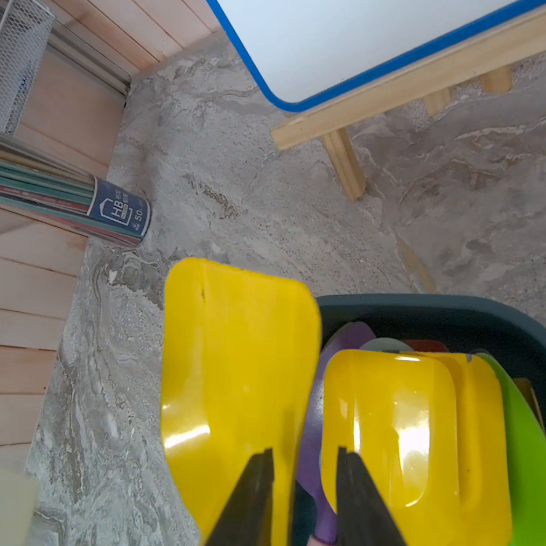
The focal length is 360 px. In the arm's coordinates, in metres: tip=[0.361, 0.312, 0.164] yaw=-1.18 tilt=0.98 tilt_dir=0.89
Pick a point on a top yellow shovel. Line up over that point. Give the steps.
Top yellow shovel: at (240, 318)
Where the gripper would land: (426, 445)
Offset right in the picture ≈ -0.032 m
Offset up in the picture ≈ 0.043 m
Picture right, in the arm's axes = (cos(yaw), sin(yaw)) = (cos(-1.18), sin(-1.18)) = (0.381, -0.925)
Picture up, in the arm's axes = (-sin(yaw), cos(yaw)) = (0.925, 0.381)
Move = offset right * picture right + offset up * picture up = -0.032 * (0.381, -0.925) + 0.043 * (0.925, 0.381) = (0.028, 0.046) m
Target = tip + move = (0.361, 0.312) + (0.028, 0.046) = (0.389, 0.358) m
Length of the move = sqrt(0.028^2 + 0.046^2) = 0.054 m
Already lined up (within 0.02 m)? 0.054 >= 0.02, so no
